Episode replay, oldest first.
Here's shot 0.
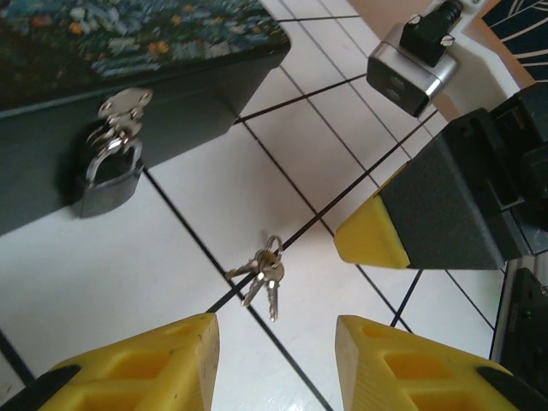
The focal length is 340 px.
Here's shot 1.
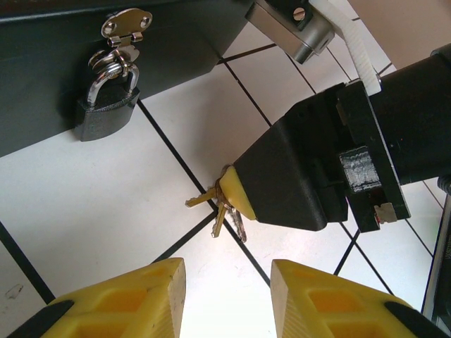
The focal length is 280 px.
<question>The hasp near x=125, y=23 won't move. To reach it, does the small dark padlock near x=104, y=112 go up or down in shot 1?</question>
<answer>Up</answer>
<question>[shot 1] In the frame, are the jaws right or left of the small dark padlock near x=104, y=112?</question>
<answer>Right</answer>
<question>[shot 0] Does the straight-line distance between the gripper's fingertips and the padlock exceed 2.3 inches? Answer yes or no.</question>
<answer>Yes</answer>
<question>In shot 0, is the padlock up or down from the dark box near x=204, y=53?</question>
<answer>Down</answer>
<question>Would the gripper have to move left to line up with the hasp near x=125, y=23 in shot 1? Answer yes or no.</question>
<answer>Yes</answer>
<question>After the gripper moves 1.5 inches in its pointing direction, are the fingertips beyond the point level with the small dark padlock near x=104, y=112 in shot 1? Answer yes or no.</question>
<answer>No</answer>
